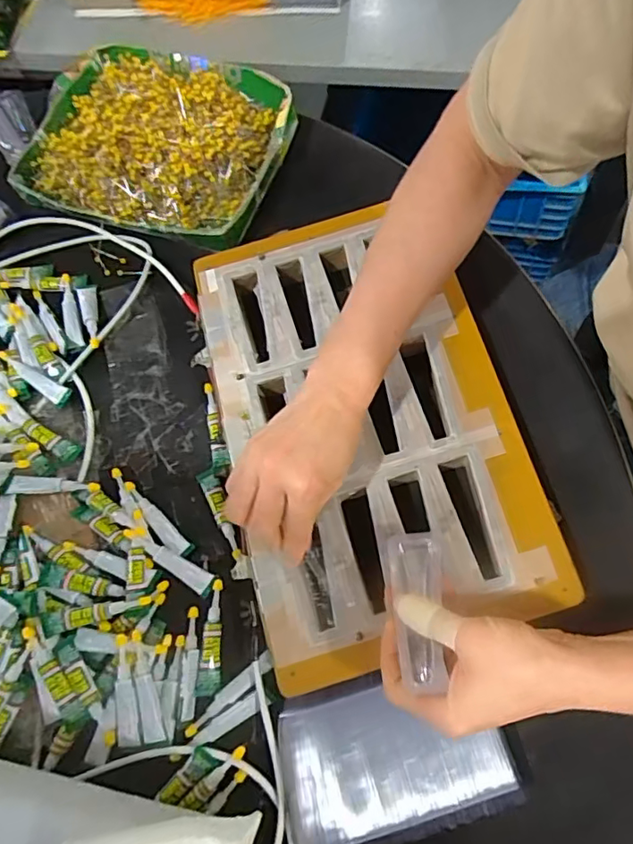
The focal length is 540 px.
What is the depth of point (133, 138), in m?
0.551
